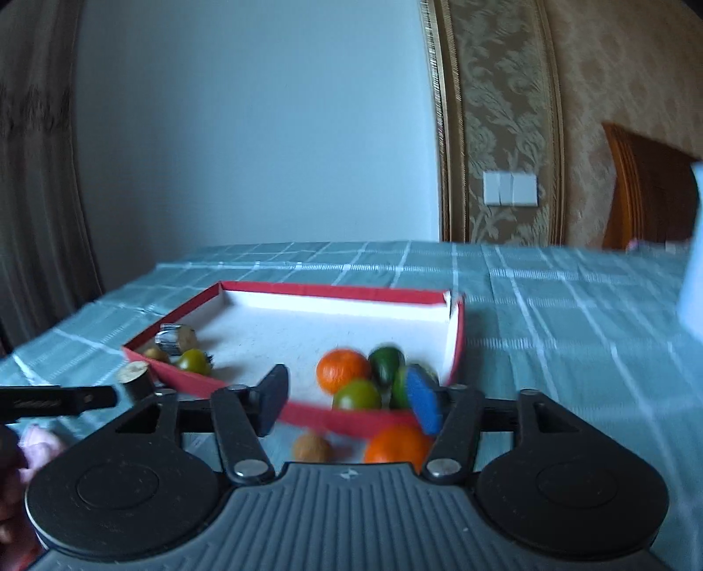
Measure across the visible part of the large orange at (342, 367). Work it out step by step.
True span: about 4.2 cm
Opposite edges: (318, 379), (365, 357)
Span in the image = sqrt((365 - 318)^2 + (379 - 357)^2) = 52 px
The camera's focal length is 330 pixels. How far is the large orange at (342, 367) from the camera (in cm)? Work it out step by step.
Depth = focal length * true span / span in the image = 330 * 4.2 / 52 = 26.7 cm
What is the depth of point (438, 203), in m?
0.84
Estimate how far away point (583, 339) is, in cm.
29.4
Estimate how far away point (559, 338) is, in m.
0.30
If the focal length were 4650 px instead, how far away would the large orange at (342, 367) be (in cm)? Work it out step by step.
Depth = focal length * true span / span in the image = 4650 * 4.2 / 52 = 375.6 cm
